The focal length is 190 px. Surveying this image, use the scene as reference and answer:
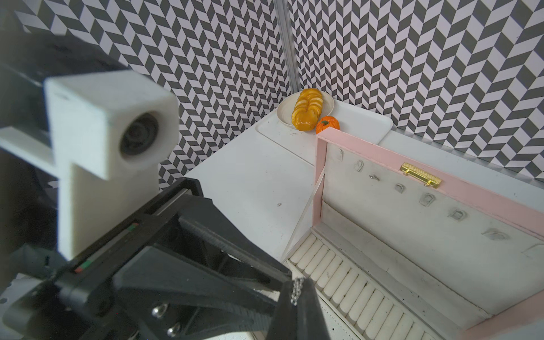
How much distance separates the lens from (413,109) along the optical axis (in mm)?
484

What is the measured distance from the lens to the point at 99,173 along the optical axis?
0.203ft

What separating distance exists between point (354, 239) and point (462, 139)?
0.38 m

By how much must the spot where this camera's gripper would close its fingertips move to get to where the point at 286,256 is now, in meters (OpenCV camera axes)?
(0.004, 0.078, 0.226)

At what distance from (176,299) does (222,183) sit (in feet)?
1.50

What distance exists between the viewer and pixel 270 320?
0.10 metres

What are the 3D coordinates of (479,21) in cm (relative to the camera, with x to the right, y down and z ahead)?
(33.2, -24.2, 31.8)

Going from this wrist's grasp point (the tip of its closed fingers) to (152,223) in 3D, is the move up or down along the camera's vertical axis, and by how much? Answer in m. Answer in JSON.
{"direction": "up", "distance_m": 0.026}

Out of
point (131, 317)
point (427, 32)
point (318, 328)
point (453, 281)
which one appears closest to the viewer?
point (318, 328)

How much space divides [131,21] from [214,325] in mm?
589

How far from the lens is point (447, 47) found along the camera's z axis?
367 mm

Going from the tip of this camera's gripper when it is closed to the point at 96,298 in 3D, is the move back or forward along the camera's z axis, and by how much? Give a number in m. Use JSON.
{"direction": "back", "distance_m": 0.019}

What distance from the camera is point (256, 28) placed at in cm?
60.1

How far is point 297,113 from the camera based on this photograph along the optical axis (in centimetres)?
57.1

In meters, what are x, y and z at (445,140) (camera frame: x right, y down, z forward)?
(0.404, -0.079, 0.468)

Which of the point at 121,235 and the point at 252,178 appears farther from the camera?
the point at 252,178

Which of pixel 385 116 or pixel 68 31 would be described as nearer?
pixel 68 31

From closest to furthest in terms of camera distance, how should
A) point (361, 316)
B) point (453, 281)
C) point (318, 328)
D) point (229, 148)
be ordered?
1. point (318, 328)
2. point (453, 281)
3. point (361, 316)
4. point (229, 148)

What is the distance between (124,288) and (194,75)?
0.60m

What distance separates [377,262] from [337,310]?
0.09 metres

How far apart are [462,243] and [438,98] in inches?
15.02

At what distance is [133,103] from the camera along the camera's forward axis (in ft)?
0.20

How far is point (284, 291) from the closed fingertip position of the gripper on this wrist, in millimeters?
16

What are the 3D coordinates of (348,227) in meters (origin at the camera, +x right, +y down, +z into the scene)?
(0.103, 0.074, 0.289)

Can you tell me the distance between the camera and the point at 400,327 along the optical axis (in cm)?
25.0

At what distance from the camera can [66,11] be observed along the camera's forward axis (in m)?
0.36
